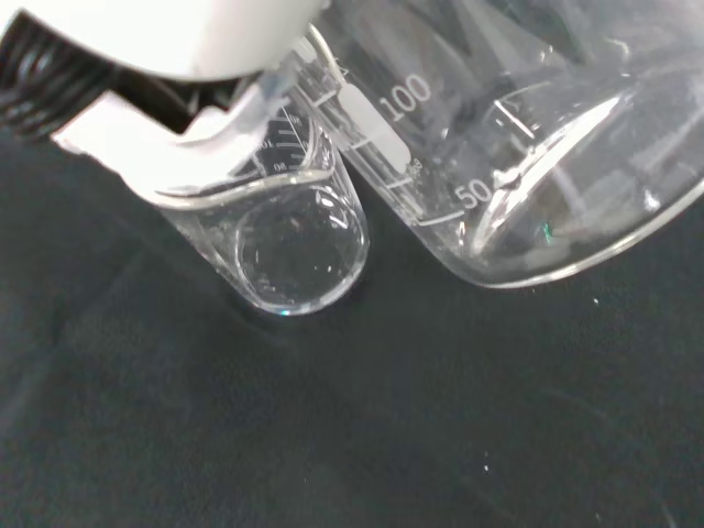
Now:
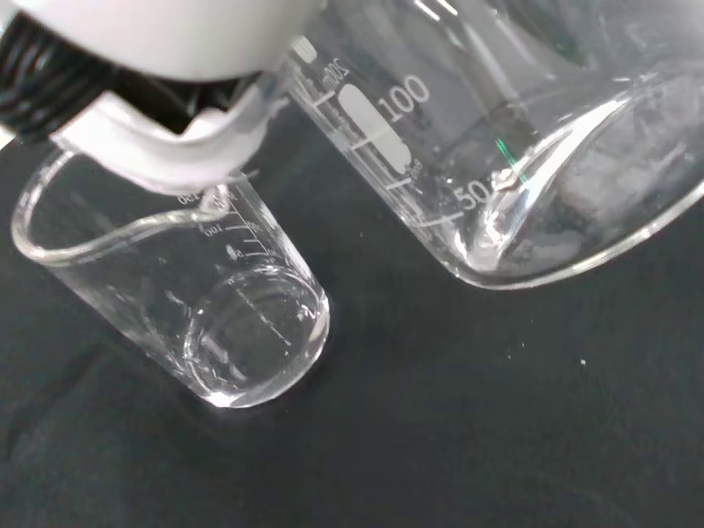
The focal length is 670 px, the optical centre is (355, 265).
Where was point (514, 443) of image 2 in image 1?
[537, 364]
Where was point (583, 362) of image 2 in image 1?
[596, 301]
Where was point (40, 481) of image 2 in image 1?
[97, 368]
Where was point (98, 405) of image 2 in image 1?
[144, 300]
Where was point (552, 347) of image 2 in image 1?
[571, 283]
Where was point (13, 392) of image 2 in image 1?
[49, 279]
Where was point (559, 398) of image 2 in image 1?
[575, 329]
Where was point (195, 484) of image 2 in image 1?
[254, 380]
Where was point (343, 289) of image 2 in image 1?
[379, 210]
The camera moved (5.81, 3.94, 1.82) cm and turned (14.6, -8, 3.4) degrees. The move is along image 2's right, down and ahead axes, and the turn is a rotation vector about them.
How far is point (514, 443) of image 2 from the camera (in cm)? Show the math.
Match in image 1: (537, 364)
Lens distortion: small
Corrected for the turn = (537, 364) rotated by (-14.6, 8, -3.4) degrees = (673, 544)
Disparity in x = 673 − 514 = 159 px
Pixels from centre = 673 − 355 = 318 px
Depth = (focal length × move right − pixels from centre × move ahead) ÷ disparity = (670 × 5.81 − 318 × 1.82) ÷ 159 = (3892.7 − 578.76) ÷ 159 = 3313.94 ÷ 159 = 20.8 cm
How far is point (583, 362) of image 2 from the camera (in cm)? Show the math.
Match in image 1: (596, 301)
Lens distortion: small
Corrected for the turn = (596, 301) rotated by (-14.6, 8, -3.4) degrees = (730, 468)
Disparity in x = 730 − 583 = 147 px
Pixels from centre = 730 − 355 = 375 px
Depth = (focal length × move right − pixels from centre × move ahead) ÷ disparity = (670 × 5.81 − 375 × 1.82) ÷ 147 = (3892.7 − 682.5) ÷ 147 = 3210.2 ÷ 147 = 21.8 cm
